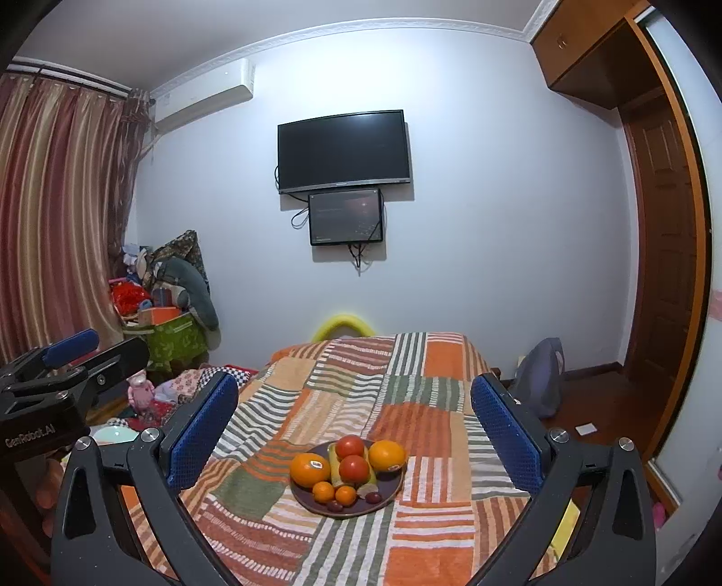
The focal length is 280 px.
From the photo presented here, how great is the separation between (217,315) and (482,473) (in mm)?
1800

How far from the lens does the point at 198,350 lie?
65.50 inches

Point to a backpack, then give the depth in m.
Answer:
(539, 379), 1.230 m

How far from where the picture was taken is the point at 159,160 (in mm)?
1583

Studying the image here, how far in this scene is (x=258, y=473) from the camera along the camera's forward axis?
0.425m

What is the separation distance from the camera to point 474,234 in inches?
55.55

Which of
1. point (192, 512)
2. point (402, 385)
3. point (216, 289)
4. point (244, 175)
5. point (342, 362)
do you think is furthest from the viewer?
point (216, 289)

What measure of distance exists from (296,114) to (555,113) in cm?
167.9

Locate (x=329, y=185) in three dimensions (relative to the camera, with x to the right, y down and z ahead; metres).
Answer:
(-0.127, -0.606, 1.402)

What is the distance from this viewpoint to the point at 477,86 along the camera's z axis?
47.40 inches

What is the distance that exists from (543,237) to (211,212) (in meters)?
2.082

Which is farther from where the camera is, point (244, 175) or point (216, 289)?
point (216, 289)

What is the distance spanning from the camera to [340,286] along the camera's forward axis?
1.585m

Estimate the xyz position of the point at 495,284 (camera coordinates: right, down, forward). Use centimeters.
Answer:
(80.9, -8.2, 144.7)

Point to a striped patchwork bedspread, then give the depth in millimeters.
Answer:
[433,397], 627 millimeters

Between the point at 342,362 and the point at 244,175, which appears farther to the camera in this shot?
the point at 244,175

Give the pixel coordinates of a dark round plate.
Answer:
(393, 492)

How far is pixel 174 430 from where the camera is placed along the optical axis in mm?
66

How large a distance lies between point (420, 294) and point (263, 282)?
0.931 m

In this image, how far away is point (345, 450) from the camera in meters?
0.404
